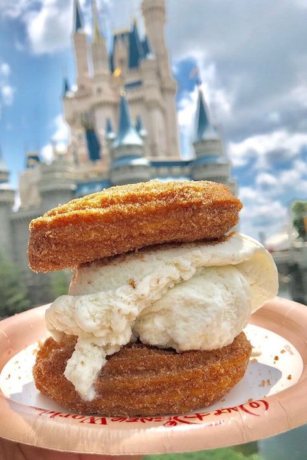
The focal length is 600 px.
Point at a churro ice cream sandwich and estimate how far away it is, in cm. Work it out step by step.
Location: (148, 299)
Edge pixels: (84, 411), (212, 182)
Span in pixels = √((212 - 84)² + (411 - 182)²) = 262 px
True span ≈ 12.4 cm
Distance = focal length · true span / span in pixels = 600 · 12.4 / 262 = 28.4 cm
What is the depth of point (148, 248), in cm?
29.0
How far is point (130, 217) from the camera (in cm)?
28.4
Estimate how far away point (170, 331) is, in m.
0.29
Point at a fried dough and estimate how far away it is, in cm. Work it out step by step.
Location: (144, 378)
Edge pixels: (35, 382), (243, 372)
Span in pixels = √((243 - 35)² + (382 - 372)²) = 208 px
True span ≈ 9.8 cm
Distance = focal length · true span / span in pixels = 600 · 9.8 / 208 = 28.3 cm
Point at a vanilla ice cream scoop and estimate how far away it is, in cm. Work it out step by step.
Location: (162, 301)
Edge pixels: (52, 334), (273, 266)
Span in pixels = √((273 - 52)² + (334 - 266)²) = 231 px
True span ≈ 11.0 cm
Distance = focal length · true span / span in pixels = 600 · 11.0 / 231 = 28.6 cm
